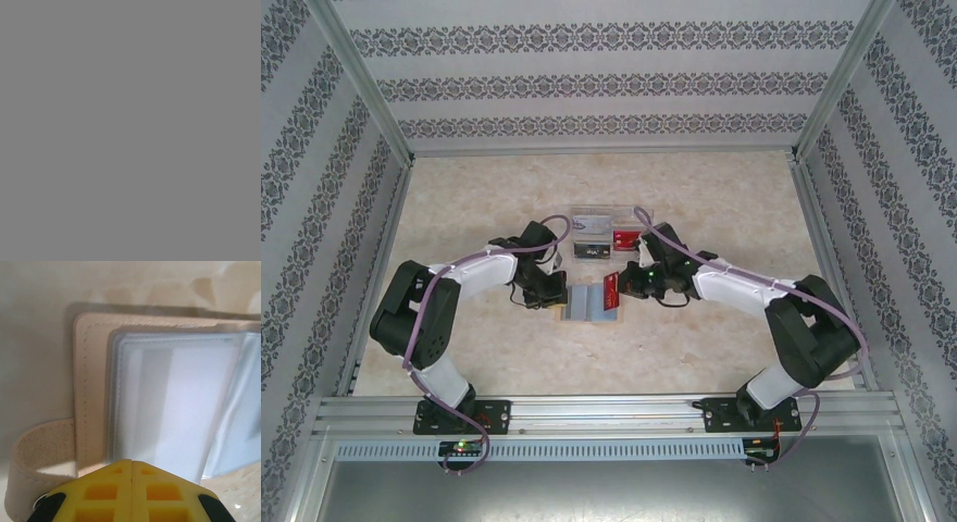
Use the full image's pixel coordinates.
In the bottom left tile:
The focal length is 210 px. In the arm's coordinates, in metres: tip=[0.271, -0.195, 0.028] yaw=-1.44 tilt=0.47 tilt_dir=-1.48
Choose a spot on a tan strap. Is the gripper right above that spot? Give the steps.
Tan strap: pixel (42, 449)
Going straight down, the gripper lands at: (124, 459)
Error right in the picture: about -0.033 m
Error up in the picture: about 0.015 m
Picture right, in the arm's axes = (cos(yaw), sin(yaw)) = (cos(-1.44), sin(-1.44)) = (0.130, -0.991)
Picture up, in the arm's axes = (-sin(yaw), cos(yaw)) = (0.991, 0.130)
Move = error right * picture right + error up * picture up = -0.033 * (0.130, -0.991) + 0.015 * (0.991, 0.130) = (0.011, 0.035) m
New position = tip + move = (0.271, -0.195) + (0.011, 0.035) = (0.282, -0.160) m
Length of the move = sqrt(0.011^2 + 0.035^2) = 0.037 m
Lined up (within 0.02 m)? 0.037 >= 0.02, so no
